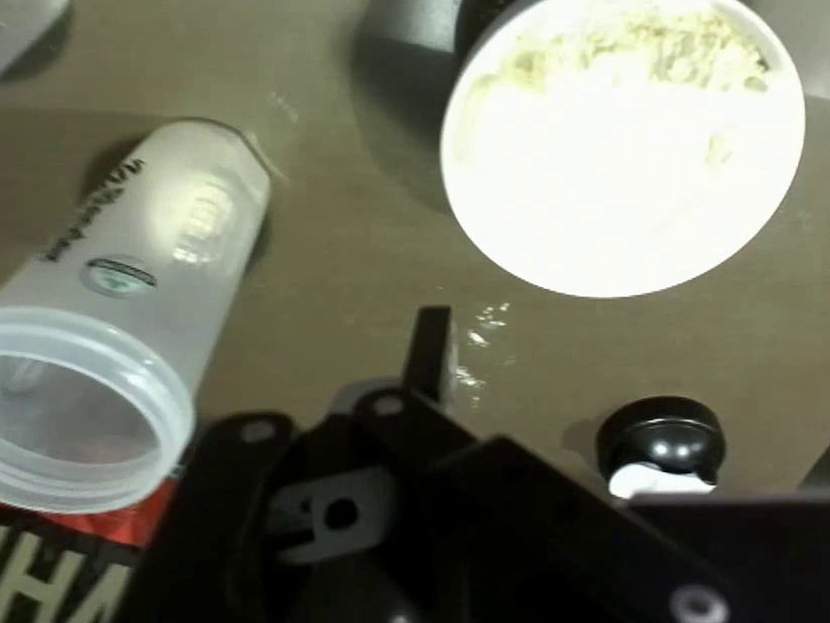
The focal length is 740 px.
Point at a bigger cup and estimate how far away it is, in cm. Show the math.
Position in the image: (48, 390)
Opposite edges: (40, 252), (194, 419)
Span in the image = sqrt((194 - 40)^2 + (419 - 252)^2) = 227 px
Physical span ≈ 8.8 cm
Distance = focal length * physical span / span in the image = 740 * 8.8 / 227 = 28.7 cm
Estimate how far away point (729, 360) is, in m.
0.514
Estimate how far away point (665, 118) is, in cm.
34.8
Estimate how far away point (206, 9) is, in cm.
35.7
